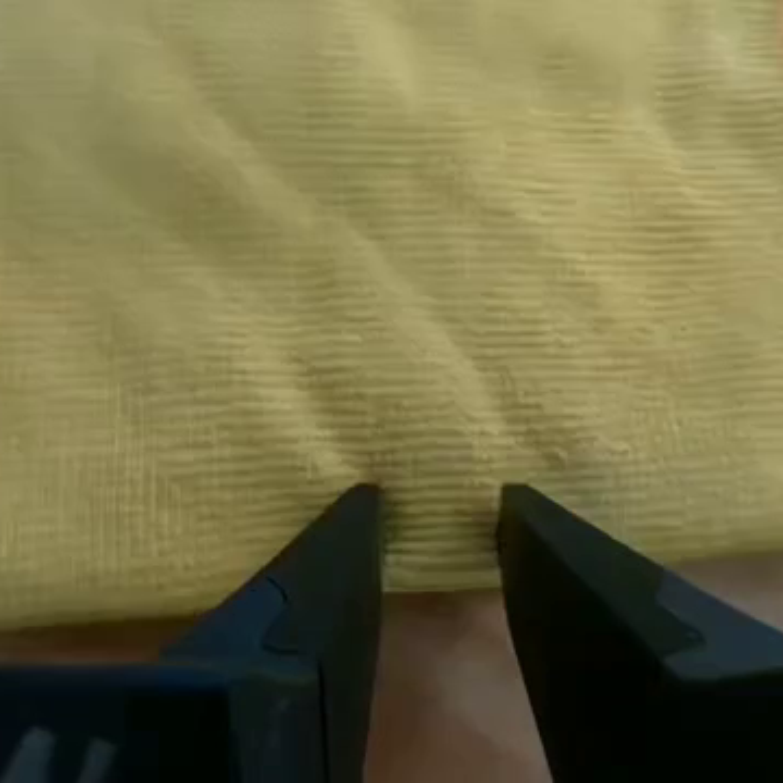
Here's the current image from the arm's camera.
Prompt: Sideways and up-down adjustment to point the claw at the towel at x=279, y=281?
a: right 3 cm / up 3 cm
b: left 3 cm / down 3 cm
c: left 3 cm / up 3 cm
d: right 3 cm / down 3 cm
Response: c

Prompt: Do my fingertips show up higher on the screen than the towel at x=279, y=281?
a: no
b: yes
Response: a

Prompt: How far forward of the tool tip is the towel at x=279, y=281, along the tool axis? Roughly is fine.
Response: 2 cm

